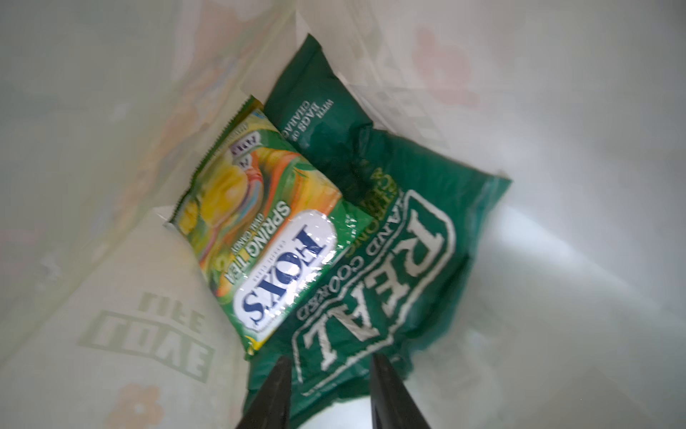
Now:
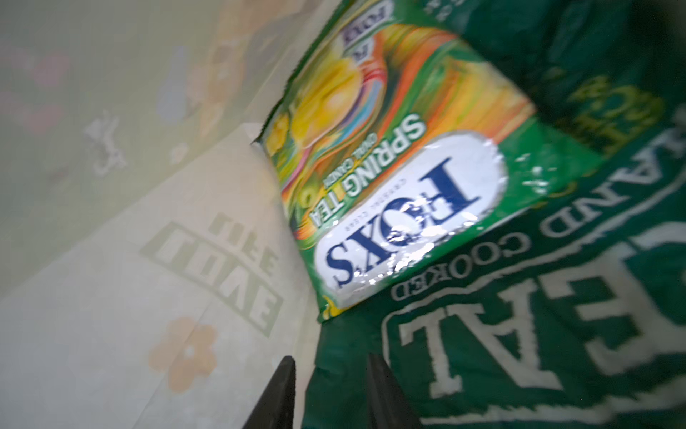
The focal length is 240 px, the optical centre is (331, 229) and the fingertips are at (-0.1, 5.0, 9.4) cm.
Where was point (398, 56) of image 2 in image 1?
[267, 167]
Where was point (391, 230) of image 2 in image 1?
[283, 274]
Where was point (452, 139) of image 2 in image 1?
[305, 214]
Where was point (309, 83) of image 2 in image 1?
[210, 180]
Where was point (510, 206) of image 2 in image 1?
[342, 246]
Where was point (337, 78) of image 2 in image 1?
[231, 178]
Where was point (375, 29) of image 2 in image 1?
[251, 149]
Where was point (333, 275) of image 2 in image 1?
[250, 317]
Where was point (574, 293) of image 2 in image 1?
[376, 282]
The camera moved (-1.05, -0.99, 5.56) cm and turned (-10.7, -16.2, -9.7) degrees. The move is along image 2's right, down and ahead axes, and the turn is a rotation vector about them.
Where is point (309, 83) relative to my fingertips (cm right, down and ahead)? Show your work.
In image 1: (210, 180)
Lens distortion: small, but non-square pixels can throw off triangulation
Depth by eye ≈ 14.0 cm
Right of the camera ≈ -1.3 cm
Down from the camera ≈ -7.9 cm
From the fingertips = (right, down, depth) - fingertips = (-1.3, -7.9, 14.0) - (-0.1, 5.0, 9.4) = (-1.2, -12.9, 4.6) cm
Between the fingers? no
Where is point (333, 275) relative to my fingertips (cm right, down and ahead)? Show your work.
In image 1: (250, 317)
Lens distortion: small, but non-square pixels can throw off triangulation
Depth by eye ≈ 12.6 cm
Right of the camera = (x - centre x) * depth / focal length = (333 - 331) * 12.6 / 240 = 0.1 cm
Down from the camera = (y - centre y) * depth / focal length = (275 - 229) * 12.6 / 240 = 2.4 cm
From the fingertips = (right, down, depth) - fingertips = (0.1, 2.4, 12.6) - (-0.1, 5.0, 9.4) = (0.2, -2.6, 3.2) cm
Between the fingers? no
